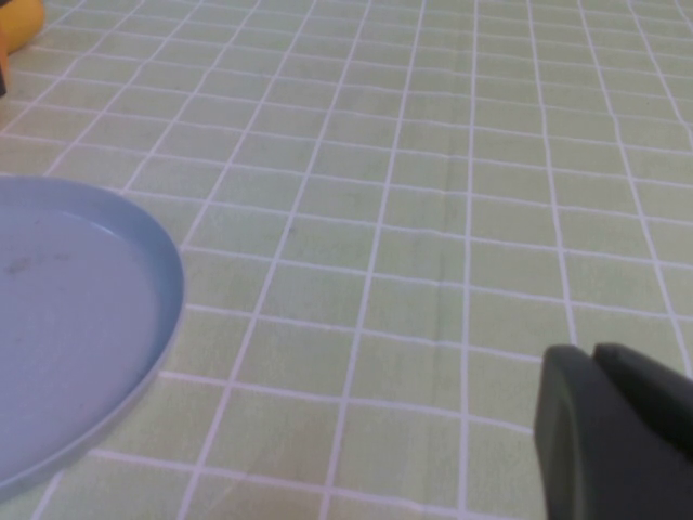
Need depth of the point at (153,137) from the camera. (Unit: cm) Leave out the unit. 40.7
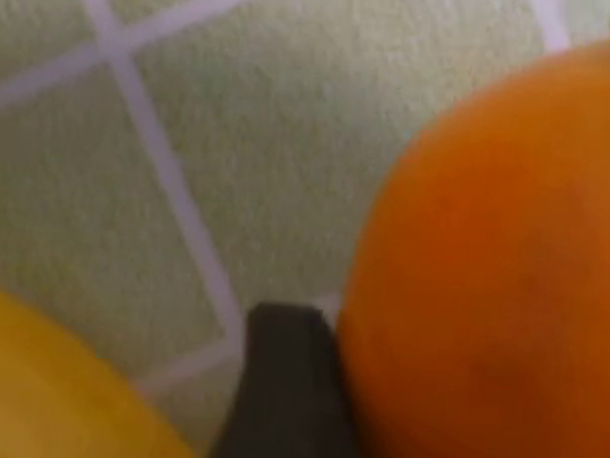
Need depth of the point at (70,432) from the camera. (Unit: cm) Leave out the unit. 12.2
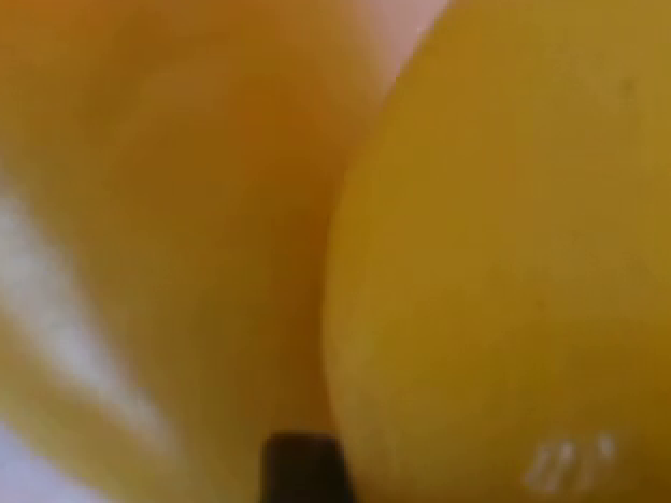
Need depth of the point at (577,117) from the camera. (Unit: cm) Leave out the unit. 8.5
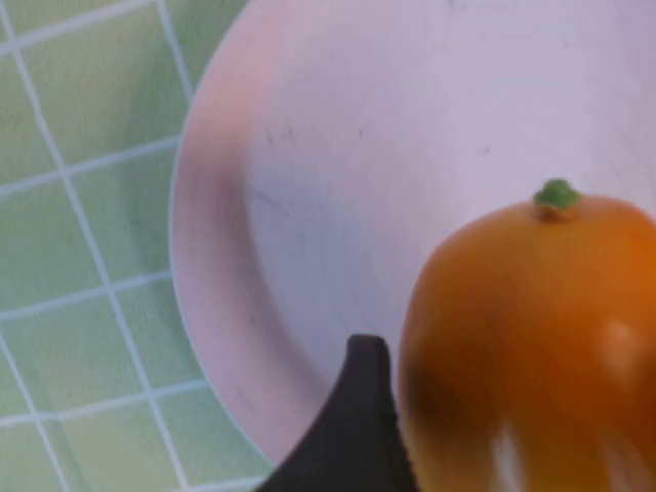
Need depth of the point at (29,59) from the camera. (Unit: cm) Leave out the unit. 20.7
